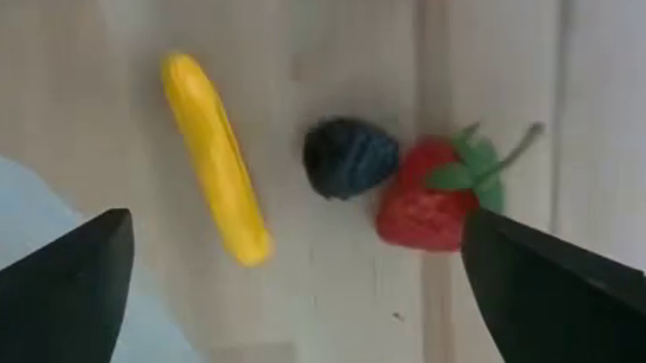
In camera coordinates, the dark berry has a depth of 6.3 inches.
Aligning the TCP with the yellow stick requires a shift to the left.
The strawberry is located 2.6 inches from the end effector's fingertips.
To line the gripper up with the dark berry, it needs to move 0.6 inches right.
